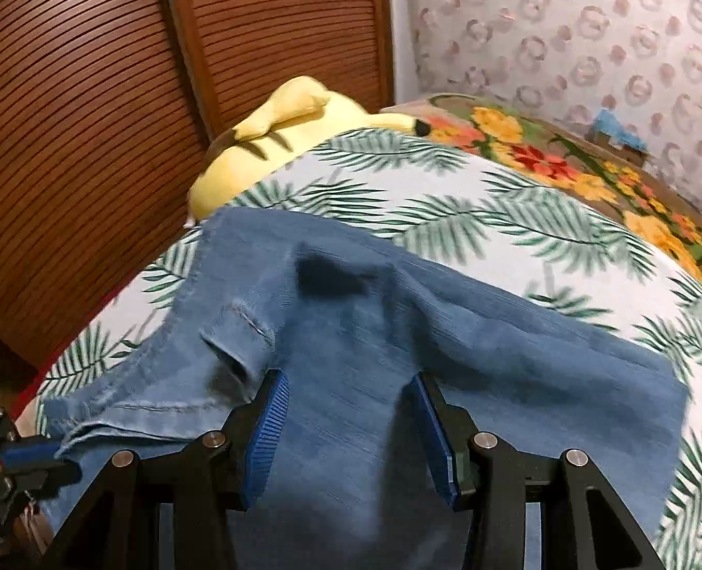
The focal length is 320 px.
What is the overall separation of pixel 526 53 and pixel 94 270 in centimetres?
200.1

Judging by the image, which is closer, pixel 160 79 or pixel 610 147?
pixel 160 79

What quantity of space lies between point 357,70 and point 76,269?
928mm

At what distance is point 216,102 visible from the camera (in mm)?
590

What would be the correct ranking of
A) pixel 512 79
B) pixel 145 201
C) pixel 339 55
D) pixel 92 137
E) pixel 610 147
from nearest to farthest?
pixel 92 137
pixel 145 201
pixel 339 55
pixel 610 147
pixel 512 79

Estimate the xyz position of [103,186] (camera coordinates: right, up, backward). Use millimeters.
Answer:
(-462, 195, -479)

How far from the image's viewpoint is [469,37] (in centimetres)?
137.4

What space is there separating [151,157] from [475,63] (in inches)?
68.79

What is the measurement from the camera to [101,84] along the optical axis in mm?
382

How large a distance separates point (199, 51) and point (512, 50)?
5.266ft

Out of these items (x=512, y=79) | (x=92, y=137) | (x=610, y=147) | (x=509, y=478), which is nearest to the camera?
(x=509, y=478)

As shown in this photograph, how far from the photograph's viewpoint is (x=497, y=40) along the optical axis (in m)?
1.290

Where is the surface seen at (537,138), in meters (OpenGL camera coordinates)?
(0.639, 0.516, -0.935)

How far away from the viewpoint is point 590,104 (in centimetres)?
120.5

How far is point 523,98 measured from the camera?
1.444 m

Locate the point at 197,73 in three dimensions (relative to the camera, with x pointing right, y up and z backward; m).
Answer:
(-0.303, 0.432, -0.518)

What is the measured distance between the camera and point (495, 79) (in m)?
1.472

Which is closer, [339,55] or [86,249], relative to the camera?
[86,249]

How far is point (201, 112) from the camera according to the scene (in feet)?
1.893

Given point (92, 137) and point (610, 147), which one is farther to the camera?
point (610, 147)

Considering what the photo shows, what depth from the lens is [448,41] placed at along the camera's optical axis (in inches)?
57.68

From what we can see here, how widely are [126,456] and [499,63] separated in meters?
2.026

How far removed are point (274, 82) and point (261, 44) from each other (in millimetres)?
109
